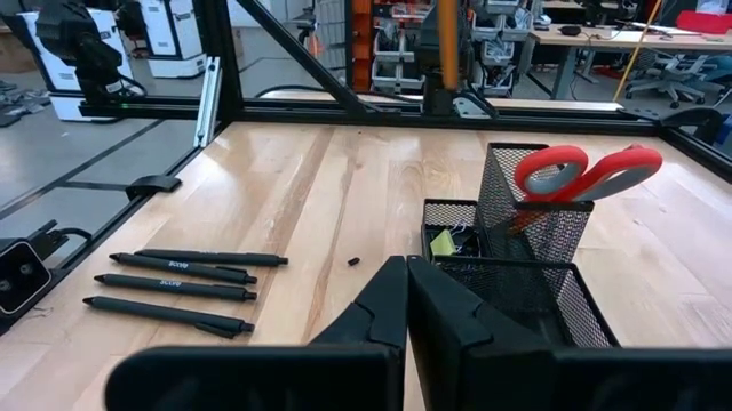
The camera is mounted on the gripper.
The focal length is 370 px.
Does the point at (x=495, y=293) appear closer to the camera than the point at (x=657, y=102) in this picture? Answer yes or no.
Yes.

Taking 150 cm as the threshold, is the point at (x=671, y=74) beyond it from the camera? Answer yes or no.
Yes.

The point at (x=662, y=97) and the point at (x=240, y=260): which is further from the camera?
The point at (x=662, y=97).

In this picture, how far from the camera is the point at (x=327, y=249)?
Approximately 35.7 cm.

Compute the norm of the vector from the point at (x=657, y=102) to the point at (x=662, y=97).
Approximately 19.6 cm.

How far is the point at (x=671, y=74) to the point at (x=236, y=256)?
Approximately 395.6 cm.

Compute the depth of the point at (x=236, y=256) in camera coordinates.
Approximately 33.6 cm.

